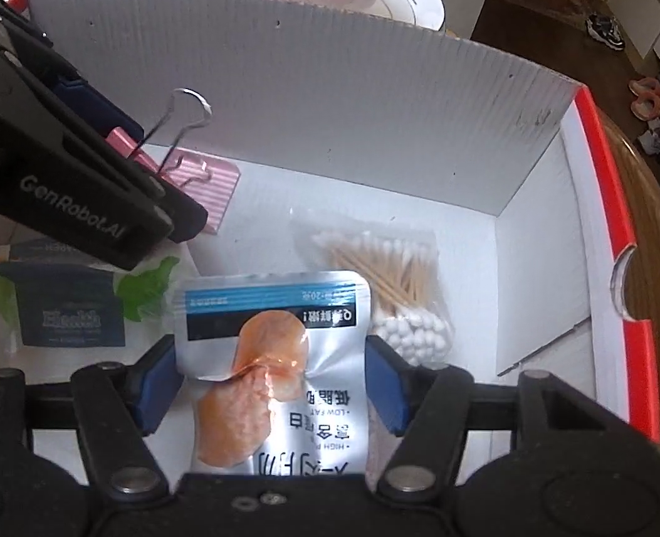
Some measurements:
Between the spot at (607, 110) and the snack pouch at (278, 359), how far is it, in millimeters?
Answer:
Somewhere around 2086 mm.
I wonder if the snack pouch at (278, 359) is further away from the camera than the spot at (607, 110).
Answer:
no
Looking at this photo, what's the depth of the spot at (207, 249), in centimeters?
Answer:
The spot at (207, 249) sits about 23.3 cm away.
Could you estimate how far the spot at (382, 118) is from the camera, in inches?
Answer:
About 8.8 in.
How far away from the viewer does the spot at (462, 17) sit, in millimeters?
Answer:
The camera is 1146 mm from the spot at (462, 17).
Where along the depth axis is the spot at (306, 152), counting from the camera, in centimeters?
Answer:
25.0 cm, roughly.
